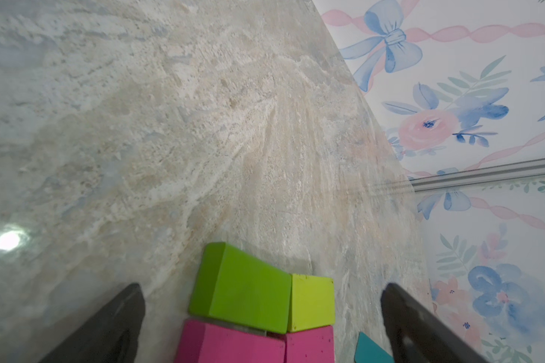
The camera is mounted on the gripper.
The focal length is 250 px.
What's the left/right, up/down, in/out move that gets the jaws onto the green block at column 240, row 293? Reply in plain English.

The move is 1.1 centimeters to the left, 2.4 centimeters down and 1.7 centimeters forward.

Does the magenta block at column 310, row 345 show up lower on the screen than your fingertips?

Yes.

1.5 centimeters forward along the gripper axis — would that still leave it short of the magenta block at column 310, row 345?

Yes

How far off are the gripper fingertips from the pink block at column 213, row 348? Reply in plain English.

About 3.4 centimeters from the pink block at column 213, row 348.

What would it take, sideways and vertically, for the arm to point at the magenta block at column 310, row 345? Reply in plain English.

2.9 centimeters to the right and 8.3 centimeters down should do it.

